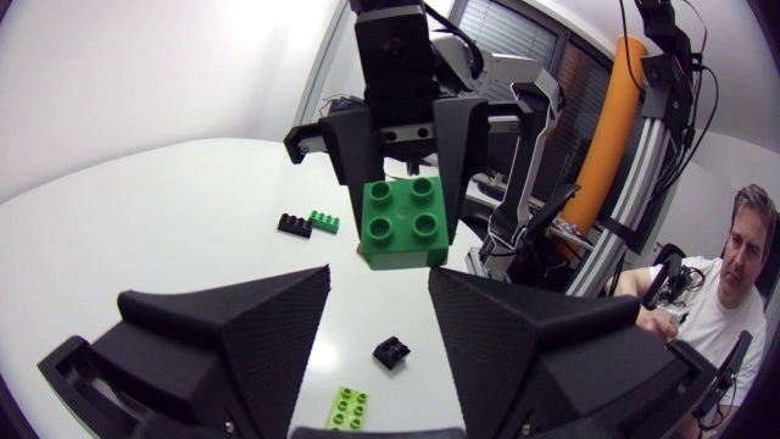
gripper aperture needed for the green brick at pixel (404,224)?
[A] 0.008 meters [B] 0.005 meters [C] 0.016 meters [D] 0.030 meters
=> [D] 0.030 meters
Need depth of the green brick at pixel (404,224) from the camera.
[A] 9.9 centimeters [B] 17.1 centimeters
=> [A] 9.9 centimeters
